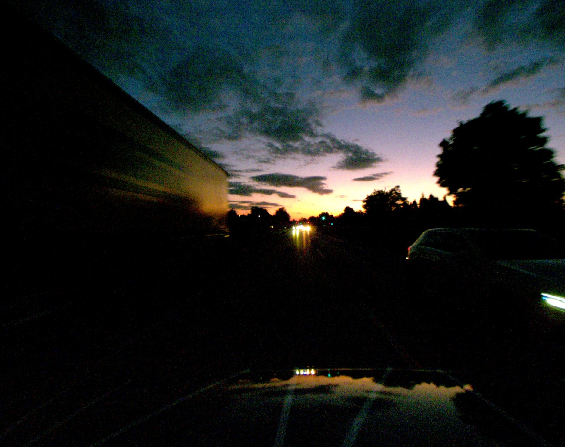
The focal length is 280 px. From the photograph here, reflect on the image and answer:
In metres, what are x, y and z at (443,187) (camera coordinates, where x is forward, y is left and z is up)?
(33.01, -19.91, 4.48)

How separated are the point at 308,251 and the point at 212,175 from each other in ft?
28.0

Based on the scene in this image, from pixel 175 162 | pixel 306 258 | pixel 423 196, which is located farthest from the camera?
pixel 423 196

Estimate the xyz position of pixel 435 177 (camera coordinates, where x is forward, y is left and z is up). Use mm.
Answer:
(31205, -17786, 5332)

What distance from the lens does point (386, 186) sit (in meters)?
64.7

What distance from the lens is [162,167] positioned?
650 centimetres

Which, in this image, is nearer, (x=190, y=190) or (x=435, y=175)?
(x=190, y=190)

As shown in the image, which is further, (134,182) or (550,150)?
(550,150)

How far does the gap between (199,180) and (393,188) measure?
61621 millimetres

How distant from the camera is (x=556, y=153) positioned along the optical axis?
2404 cm

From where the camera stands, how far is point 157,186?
632 centimetres

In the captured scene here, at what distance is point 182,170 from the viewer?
7634 millimetres

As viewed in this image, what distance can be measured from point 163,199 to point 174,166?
3.49ft

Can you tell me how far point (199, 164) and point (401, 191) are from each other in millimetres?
61152

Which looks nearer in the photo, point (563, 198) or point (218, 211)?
point (218, 211)

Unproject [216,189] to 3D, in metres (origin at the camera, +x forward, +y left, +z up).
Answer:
(10.86, 2.54, 1.32)

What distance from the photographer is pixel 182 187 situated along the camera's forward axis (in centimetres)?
766

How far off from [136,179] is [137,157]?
0.44 m

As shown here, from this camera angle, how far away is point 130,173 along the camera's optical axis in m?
5.35

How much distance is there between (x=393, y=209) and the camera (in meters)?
56.9

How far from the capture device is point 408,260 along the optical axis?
19.7ft

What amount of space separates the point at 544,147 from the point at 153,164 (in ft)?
108

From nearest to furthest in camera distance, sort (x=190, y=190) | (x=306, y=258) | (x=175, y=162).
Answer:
(x=175, y=162) → (x=190, y=190) → (x=306, y=258)
